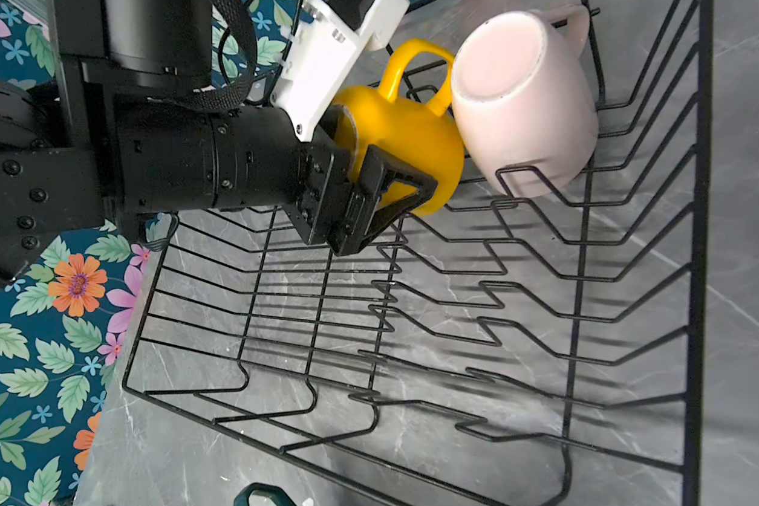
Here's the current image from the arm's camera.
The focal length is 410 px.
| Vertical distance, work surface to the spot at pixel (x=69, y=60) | 29 cm |
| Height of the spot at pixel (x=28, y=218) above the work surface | 28 cm |
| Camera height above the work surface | 32 cm |
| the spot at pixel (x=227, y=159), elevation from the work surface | 21 cm |
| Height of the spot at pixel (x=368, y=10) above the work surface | 19 cm |
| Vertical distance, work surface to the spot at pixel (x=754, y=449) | 0 cm |
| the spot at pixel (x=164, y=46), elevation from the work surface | 27 cm |
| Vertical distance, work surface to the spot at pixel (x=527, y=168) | 8 cm |
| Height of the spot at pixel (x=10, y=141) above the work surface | 30 cm |
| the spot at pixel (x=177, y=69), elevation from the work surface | 26 cm |
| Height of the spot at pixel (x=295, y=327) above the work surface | 0 cm |
